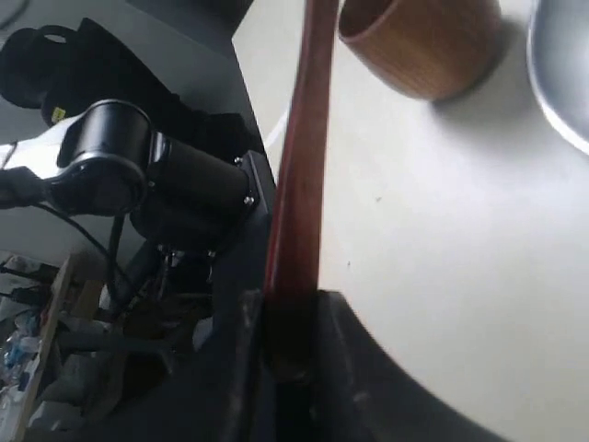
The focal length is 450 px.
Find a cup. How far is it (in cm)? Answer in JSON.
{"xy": [428, 48], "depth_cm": 24.0}
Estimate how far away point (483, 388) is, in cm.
20.3
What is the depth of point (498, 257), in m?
0.220
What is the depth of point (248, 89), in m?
0.621
